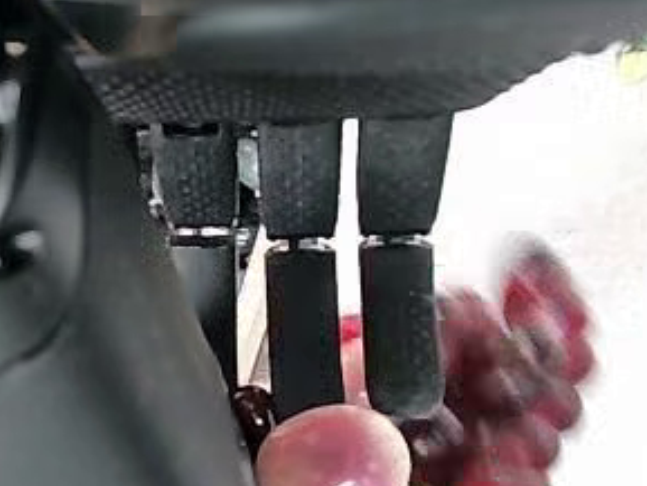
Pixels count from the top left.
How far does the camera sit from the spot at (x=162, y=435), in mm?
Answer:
Roughly 60 millimeters from the viewpoint.
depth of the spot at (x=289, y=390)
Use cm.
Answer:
About 13.4 centimeters.
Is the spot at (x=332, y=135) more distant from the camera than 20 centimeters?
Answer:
no
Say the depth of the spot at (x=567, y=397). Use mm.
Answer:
Approximately 164 millimeters.
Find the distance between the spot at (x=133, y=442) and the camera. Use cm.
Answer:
I'd say 5.7 centimeters.
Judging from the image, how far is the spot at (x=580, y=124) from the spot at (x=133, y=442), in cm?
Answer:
approx 56.4 centimeters
